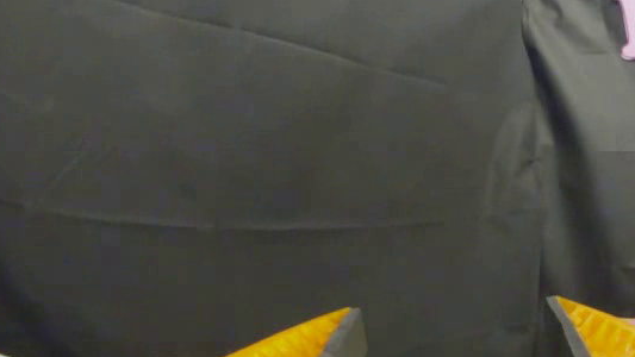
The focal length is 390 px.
Find the distance between the spot at pixel (271, 141) and the spot at pixel (343, 35). Answer in centimetres. Digits only. 31.9
Need the farther of the spot at pixel (161, 83) and the spot at pixel (271, 141) from the camera. spot at pixel (271, 141)
Determine whether the spot at pixel (591, 237) is positioned at a distance of less than 200 cm from the camera. Yes or no? Yes
Compute the depth of the spot at pixel (343, 35) in camera coordinates. Answer in centimetres. Digits only. 78.3
